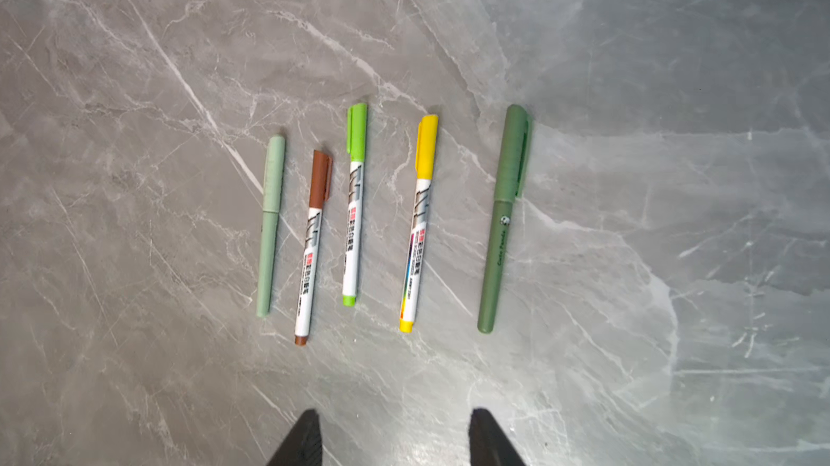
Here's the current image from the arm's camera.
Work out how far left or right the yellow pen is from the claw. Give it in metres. 0.014 m right to line up with the yellow pen.
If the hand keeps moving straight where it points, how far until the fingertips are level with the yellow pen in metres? 0.160 m from the fingertips.
